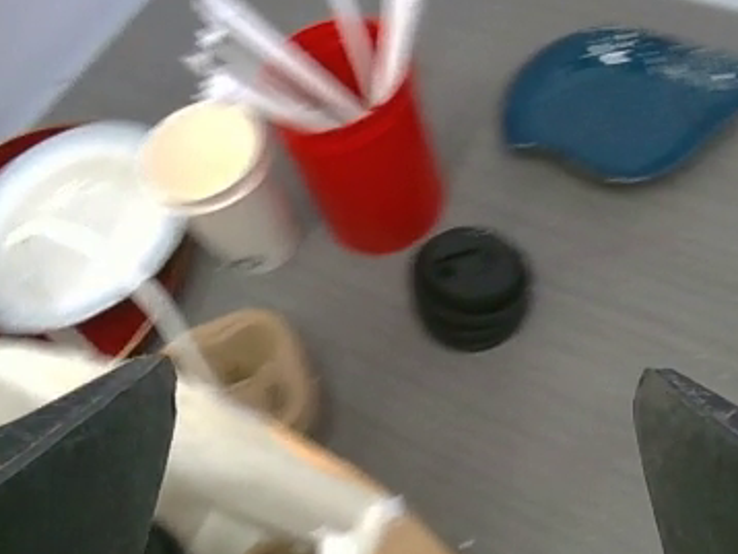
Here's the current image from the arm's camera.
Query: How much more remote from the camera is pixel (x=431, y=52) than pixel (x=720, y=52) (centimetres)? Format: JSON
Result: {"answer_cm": 11.2}
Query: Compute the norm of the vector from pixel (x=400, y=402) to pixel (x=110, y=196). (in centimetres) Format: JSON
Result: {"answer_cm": 32.4}
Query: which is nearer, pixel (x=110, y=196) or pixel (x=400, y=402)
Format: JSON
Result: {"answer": "pixel (x=400, y=402)"}
